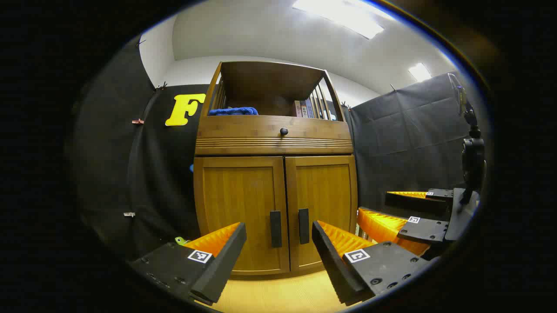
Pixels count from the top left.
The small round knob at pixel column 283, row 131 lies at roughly 42.4 cm from the camera.
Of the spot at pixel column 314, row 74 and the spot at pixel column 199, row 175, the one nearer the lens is the spot at pixel column 199, row 175.
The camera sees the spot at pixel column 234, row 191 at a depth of 38.0 cm.
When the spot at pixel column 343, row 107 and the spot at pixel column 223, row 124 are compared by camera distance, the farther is the spot at pixel column 343, row 107.
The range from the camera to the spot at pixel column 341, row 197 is 44.2 cm.
